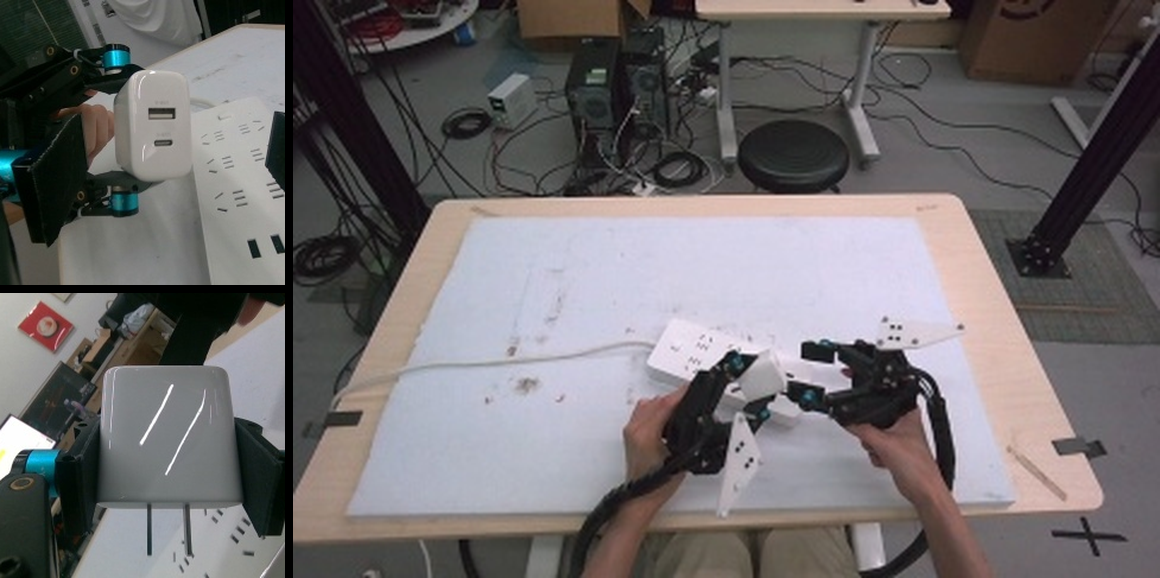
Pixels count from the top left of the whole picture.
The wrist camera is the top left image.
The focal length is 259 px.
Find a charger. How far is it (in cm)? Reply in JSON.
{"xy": [154, 125], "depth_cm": 10.9}
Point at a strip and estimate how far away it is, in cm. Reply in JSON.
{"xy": [242, 197], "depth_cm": 18.7}
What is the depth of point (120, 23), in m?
1.68
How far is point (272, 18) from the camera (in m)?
1.77
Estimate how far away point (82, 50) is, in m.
0.15
